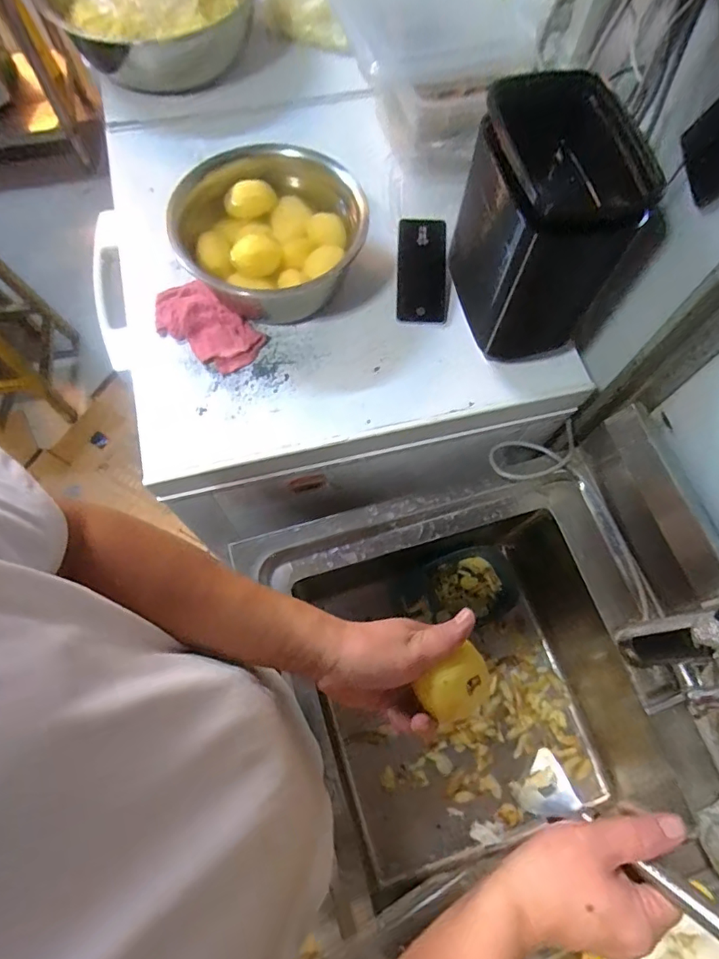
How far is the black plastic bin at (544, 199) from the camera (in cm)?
66.8
